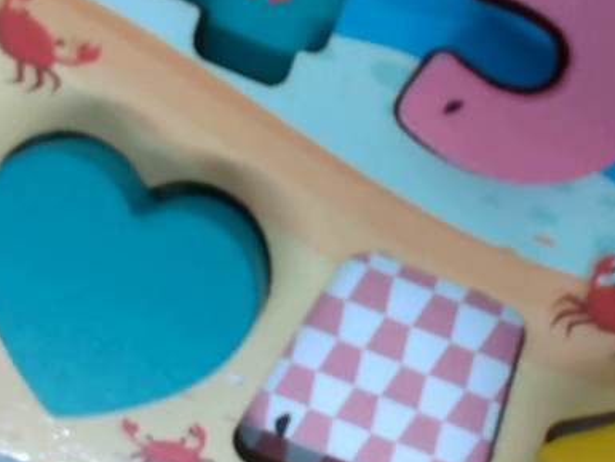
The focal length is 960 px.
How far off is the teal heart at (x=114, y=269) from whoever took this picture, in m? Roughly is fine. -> Looks like 0.09 m.
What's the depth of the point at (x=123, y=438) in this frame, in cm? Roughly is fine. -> The depth is 10 cm.
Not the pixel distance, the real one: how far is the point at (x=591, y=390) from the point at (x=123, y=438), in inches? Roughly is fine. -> Best guess: 2 in.
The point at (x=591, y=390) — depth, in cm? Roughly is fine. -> Its depth is about 10 cm.
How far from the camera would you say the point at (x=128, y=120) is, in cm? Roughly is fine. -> Roughly 9 cm from the viewpoint.
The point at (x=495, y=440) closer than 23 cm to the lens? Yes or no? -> Yes
